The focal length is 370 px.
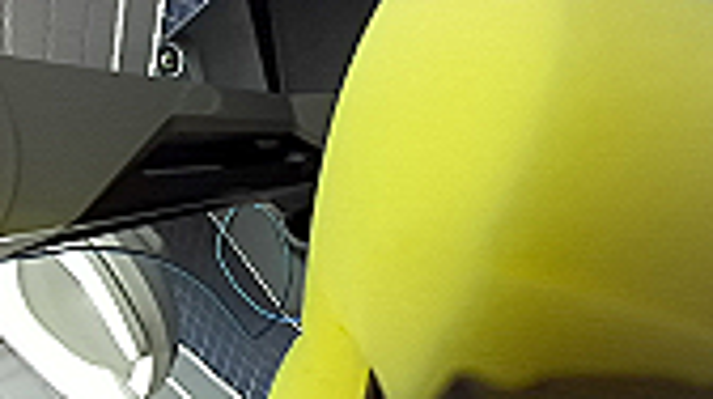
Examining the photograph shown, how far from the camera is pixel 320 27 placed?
1.694 ft

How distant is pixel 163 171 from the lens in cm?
21.1

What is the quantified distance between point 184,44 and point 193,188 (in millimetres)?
485

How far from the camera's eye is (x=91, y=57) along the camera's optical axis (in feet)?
3.47

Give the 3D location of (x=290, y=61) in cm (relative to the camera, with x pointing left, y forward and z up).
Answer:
(8.2, 54.4, 20.8)

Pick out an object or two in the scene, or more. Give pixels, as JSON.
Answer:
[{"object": "thin blue cable", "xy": [227, 269]}, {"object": "bright yellow sponge", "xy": [511, 193]}]

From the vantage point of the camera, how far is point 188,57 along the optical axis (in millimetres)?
602

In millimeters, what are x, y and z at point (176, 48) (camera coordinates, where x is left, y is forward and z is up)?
(278, 602, 251)

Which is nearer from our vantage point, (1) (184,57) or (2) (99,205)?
(2) (99,205)

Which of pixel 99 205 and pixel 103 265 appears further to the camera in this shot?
pixel 103 265

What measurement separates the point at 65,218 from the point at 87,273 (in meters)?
0.57

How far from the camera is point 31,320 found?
74.7cm

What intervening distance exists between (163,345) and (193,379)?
20.07 inches

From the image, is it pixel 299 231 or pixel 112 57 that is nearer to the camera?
pixel 299 231

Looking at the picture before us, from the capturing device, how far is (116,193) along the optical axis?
0.582 feet

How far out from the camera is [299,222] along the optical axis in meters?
0.51

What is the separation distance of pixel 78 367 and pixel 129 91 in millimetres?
761

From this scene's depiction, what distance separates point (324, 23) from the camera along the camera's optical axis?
0.51 m
